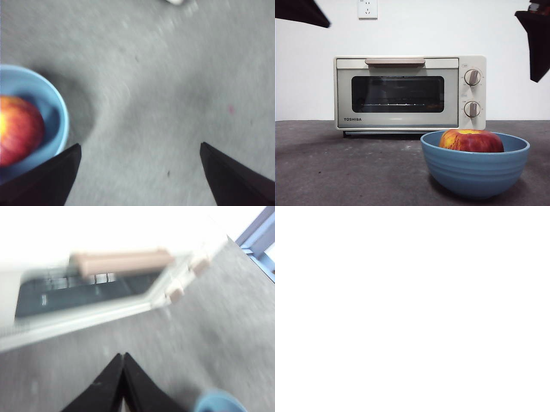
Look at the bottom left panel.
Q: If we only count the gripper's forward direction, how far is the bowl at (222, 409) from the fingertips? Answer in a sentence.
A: It's 199mm.
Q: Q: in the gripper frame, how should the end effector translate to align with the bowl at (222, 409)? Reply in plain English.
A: 164mm to the right and 233mm down to line up with the bowl at (222, 409).
